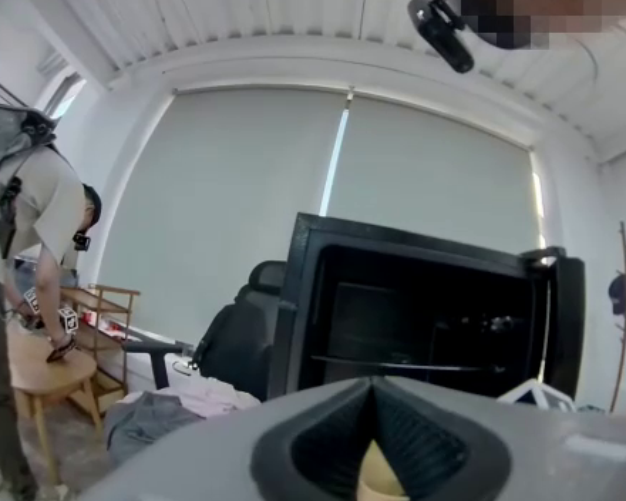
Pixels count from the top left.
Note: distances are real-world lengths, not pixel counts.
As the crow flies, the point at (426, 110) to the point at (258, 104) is 1.3 m.
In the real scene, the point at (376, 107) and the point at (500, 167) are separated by 1.1 m, point to point.
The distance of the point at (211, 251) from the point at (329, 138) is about 1.1 m.
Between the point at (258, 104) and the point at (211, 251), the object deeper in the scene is the point at (258, 104).
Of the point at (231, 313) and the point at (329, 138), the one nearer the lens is the point at (231, 313).
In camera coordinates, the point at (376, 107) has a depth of 1.5 m.
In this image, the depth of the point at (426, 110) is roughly 1.4 m.
